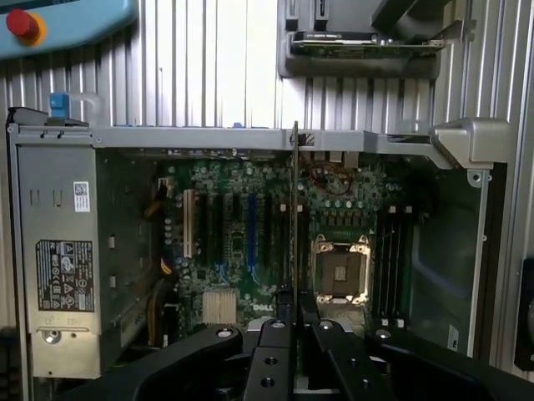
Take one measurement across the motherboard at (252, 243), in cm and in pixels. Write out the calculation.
Physical span ≈ 28.1 cm
Endpoints: (163, 247), (379, 239)
Span in pixels = √((379 - 163)² + (247 - 239)²) = 216 px
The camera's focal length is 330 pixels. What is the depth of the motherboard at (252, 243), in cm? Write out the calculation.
Depth = focal length × physical span / span in pixels = 330 × 28.1 / 216 = 42.9 cm
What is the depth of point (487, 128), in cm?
26.3
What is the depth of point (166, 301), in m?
0.433
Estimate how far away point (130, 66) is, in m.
0.426
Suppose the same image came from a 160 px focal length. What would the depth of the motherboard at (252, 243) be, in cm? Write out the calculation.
Depth = focal length × physical span / span in pixels = 160 × 28.1 / 216 = 20.8 cm
